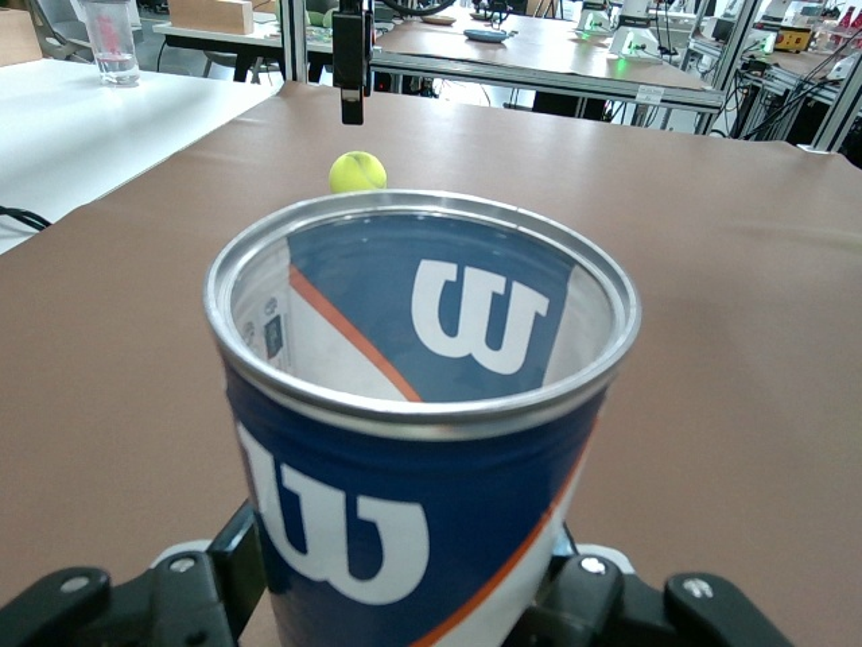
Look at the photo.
How far the fingers are from the can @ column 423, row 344?
0.062 meters
